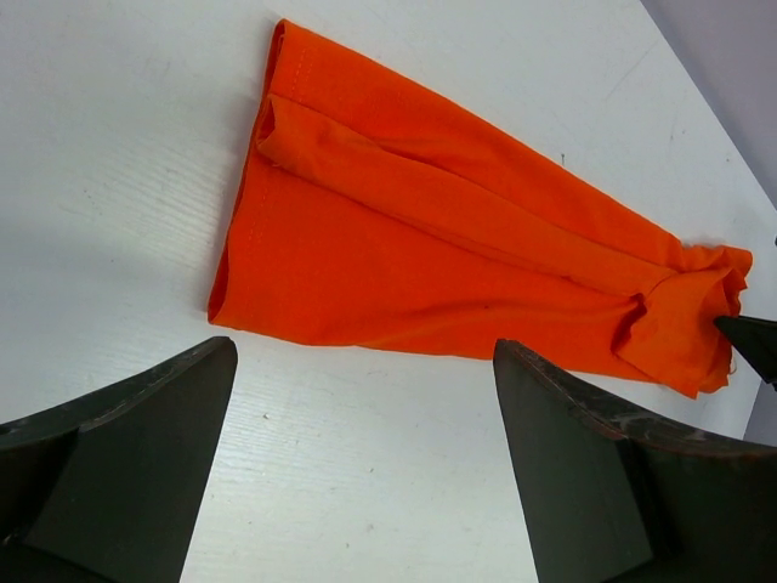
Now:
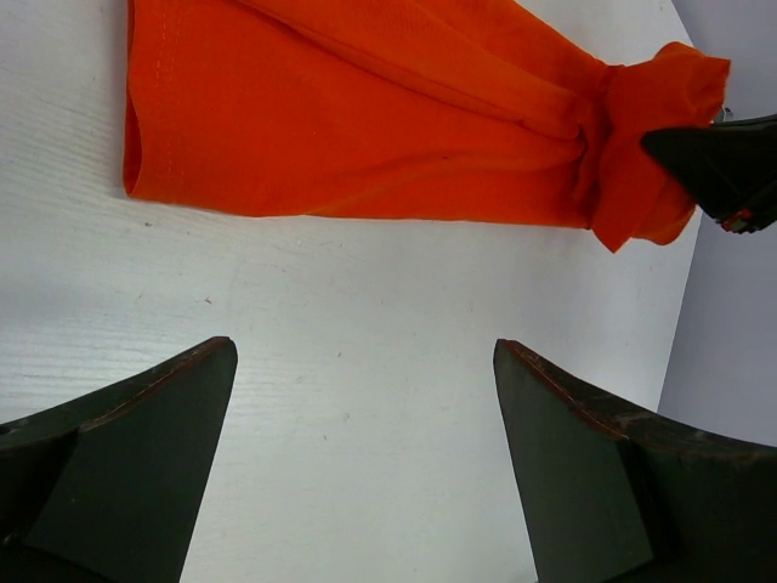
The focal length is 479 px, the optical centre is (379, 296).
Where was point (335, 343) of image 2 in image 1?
[369, 459]
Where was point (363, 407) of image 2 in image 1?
[387, 520]
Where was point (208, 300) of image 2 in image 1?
[264, 416]
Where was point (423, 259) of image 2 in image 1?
[460, 388]
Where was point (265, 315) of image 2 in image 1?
[310, 431]
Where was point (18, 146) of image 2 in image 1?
[145, 292]
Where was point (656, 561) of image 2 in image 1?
on the gripper
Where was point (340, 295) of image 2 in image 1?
[379, 418]
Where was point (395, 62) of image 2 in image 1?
[452, 226]
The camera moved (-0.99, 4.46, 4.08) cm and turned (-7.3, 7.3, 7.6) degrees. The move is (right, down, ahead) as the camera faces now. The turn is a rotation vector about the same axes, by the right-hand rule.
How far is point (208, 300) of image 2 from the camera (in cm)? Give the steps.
In image 1: (264, 416)
Lens distortion: small
With the camera's turn undone = (264, 416) rotated by (7.3, -7.3, -7.6) degrees = (214, 374)
Disparity in y = 374 − 300 = 74 px
Pixels from centre = 374 − 296 = 78 px
Depth = (focal length × move down − pixels from centre × move ahead) / disparity = (479 × 4.46 − 78 × 4.08) / 74 = (2136.34 − 318.24) / 74 = 1818.1 / 74 = 24.6 cm
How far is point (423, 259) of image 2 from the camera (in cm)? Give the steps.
In image 1: (460, 388)
Lens distortion: small
With the camera's turn undone = (460, 388) rotated by (7.3, -7.3, -7.6) degrees = (405, 318)
Disparity in y = 318 − 259 = 59 px
Pixels from centre = 318 − 296 = 22 px
Depth = (focal length × move down − pixels from centre × move ahead) / disparity = (479 × 4.46 − 22 × 4.08) / 59 = (2136.34 − 89.76) / 59 = 2046.58 / 59 = 34.7 cm
